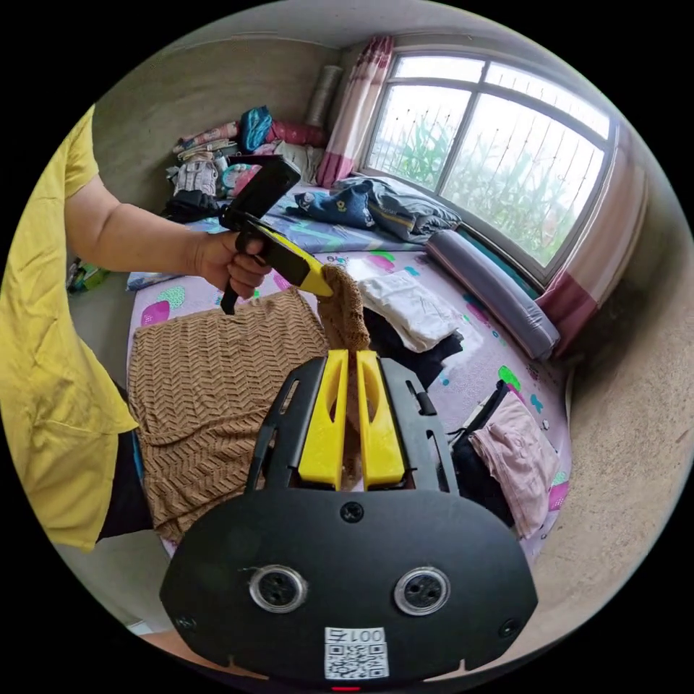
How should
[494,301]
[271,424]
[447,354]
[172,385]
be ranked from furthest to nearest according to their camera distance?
[494,301] > [447,354] > [172,385] > [271,424]

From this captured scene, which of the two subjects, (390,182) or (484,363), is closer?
(484,363)

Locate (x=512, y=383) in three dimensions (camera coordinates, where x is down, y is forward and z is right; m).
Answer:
(0.119, 0.692, 0.692)

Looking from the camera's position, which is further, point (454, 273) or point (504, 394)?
point (454, 273)

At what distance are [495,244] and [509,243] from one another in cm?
11.9

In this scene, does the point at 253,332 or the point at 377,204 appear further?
the point at 377,204

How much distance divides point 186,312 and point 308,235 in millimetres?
645

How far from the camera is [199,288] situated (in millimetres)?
594

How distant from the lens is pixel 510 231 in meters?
1.092

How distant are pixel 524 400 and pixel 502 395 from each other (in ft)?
1.139

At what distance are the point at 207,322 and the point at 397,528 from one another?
66.1cm

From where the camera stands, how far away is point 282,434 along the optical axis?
7.0 centimetres

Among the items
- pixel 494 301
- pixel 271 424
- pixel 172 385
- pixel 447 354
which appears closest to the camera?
pixel 271 424

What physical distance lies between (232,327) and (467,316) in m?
0.969

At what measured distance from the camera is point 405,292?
1.975 feet

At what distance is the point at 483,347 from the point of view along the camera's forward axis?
77.0cm

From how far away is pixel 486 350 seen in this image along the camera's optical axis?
764 mm

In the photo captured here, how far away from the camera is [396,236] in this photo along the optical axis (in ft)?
3.609

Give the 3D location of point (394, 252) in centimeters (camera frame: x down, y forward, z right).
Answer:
(-58.6, 106.3, 26.1)

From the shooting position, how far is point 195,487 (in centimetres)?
29.3

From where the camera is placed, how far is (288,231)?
0.846 meters

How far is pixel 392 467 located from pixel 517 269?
1.674 meters

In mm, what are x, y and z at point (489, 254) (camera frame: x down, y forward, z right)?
(-702, 1123, 984)
